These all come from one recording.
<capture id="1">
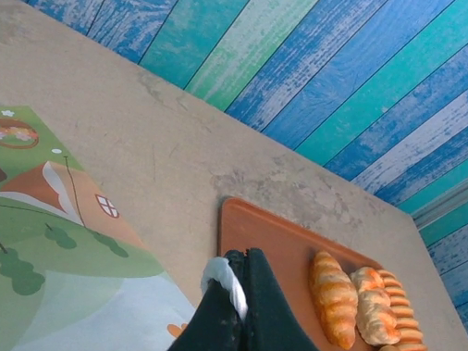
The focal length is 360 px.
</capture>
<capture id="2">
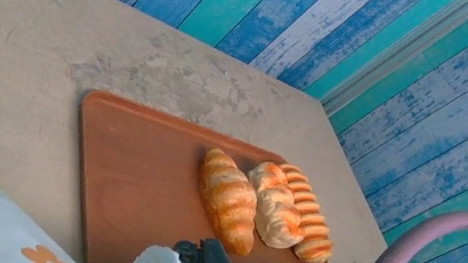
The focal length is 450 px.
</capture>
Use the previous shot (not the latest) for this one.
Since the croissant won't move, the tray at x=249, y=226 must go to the right in the image to meet it.
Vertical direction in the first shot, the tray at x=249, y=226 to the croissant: down.
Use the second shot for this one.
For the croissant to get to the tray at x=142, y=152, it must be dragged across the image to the left.
